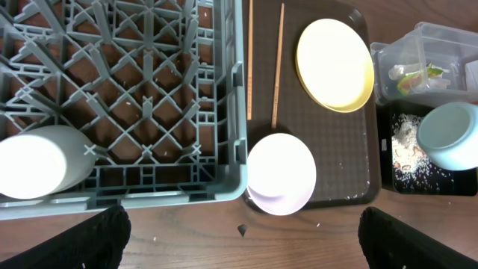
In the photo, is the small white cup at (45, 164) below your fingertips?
No.
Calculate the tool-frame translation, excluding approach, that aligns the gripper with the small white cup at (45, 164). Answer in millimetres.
Left 173 mm, down 45 mm.
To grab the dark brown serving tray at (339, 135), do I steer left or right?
Right.
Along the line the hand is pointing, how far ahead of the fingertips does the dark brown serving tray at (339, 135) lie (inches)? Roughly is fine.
14 in.
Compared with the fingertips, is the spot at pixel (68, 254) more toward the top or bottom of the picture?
Bottom.
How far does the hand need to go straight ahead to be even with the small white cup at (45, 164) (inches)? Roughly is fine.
4 in.
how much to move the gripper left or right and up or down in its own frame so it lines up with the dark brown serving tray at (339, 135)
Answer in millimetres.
Right 189 mm, down 134 mm.
